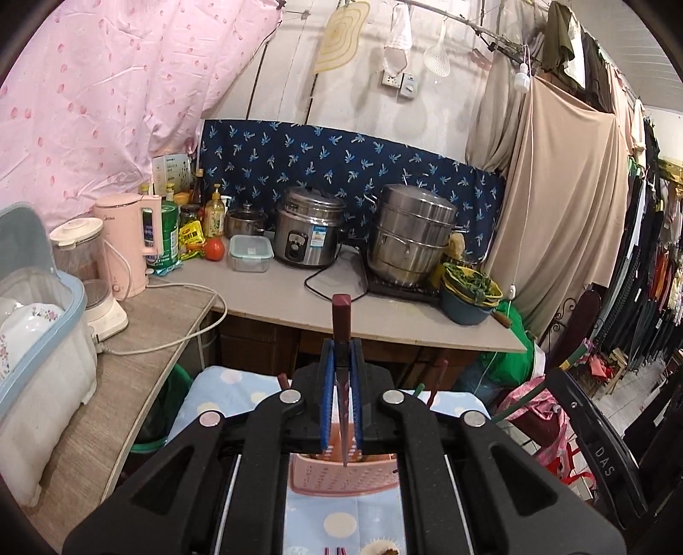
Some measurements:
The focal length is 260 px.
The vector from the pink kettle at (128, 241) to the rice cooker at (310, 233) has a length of 57.7 cm.
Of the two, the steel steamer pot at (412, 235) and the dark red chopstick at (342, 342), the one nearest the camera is the dark red chopstick.
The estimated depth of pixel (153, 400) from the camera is 32.5 cm.
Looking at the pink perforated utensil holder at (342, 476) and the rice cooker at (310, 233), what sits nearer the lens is the pink perforated utensil holder.
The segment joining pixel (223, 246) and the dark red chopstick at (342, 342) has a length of 85.7 cm.
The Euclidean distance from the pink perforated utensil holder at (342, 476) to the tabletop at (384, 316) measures 55.4 cm.
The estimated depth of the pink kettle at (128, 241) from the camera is 46.7 cm.
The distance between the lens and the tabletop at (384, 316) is 79.4 cm.
